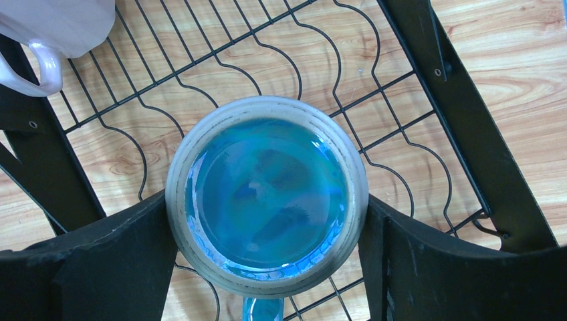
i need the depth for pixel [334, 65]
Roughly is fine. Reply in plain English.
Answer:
The distance between the lens and pixel [334, 65] is 25 centimeters.
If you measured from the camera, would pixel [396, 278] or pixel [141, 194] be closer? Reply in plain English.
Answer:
Comparing pixel [396, 278] and pixel [141, 194], the smaller distance from the camera belongs to pixel [396, 278].
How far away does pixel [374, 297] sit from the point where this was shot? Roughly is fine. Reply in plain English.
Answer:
Pixel [374, 297] sits 11 centimeters from the camera.
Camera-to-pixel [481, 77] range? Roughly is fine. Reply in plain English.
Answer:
The distance between the lens and pixel [481, 77] is 25 centimeters.
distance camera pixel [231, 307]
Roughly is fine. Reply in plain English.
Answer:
Seen from the camera, pixel [231, 307] lies at a depth of 25 centimeters.
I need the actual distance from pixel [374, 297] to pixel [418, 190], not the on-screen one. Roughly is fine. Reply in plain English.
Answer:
The Euclidean distance from pixel [374, 297] to pixel [418, 190] measures 17 centimeters.
